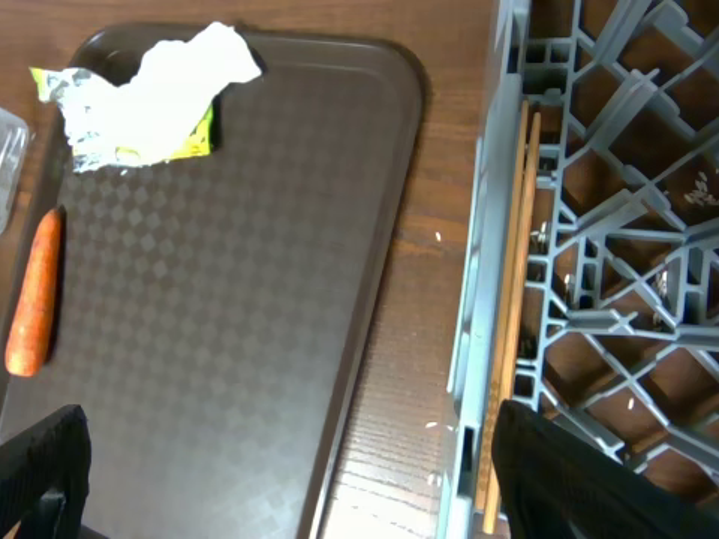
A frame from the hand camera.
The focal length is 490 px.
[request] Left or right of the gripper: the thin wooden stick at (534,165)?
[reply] right
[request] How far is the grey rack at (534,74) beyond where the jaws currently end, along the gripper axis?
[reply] ~24.8 cm
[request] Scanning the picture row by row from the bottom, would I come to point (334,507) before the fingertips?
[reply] yes
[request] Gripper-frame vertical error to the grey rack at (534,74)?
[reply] up by 5.6 cm
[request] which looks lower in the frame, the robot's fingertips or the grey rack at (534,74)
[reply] the robot's fingertips
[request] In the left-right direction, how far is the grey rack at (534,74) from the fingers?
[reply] right by 14.7 cm
